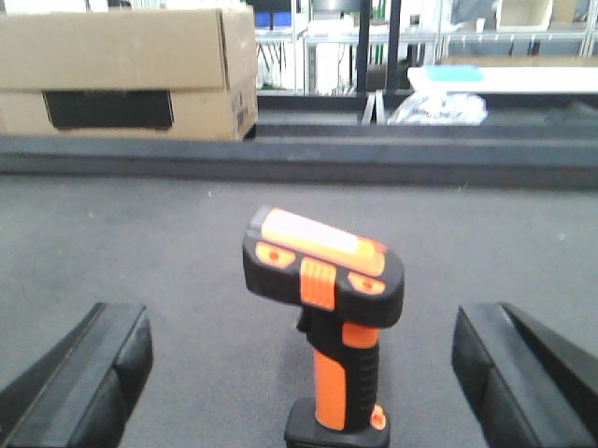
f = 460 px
deeper object, point (228,251) vs point (55,115)	Point (55,115).
deeper object, point (389,433) vs point (385,125)	Point (385,125).
deeper object, point (192,304) vs point (295,433)	Point (192,304).
direct distance point (389,433)–point (228,251)	354 millimetres.
point (287,157) depth from viewpoint	843 millimetres.
